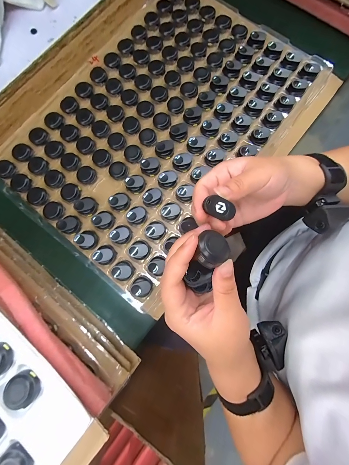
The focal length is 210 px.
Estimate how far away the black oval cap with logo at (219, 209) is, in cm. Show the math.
Edge pixels: (203, 200), (234, 216)
Actual size ≈ 3.0 cm
Size in the image = √((234 − 203)² + (216 − 200)²) = 35 px
Depth = focal length × actual size / size in the image = 210 × 3.0 / 35 = 18.0 cm
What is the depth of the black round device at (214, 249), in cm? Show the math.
Edge pixels: (211, 229), (211, 269)
Actual size ≈ 3.3 cm
Size in the image = 269 − 229 = 40 px
Depth = focal length × actual size / size in the image = 210 × 3.3 / 40 = 17.3 cm
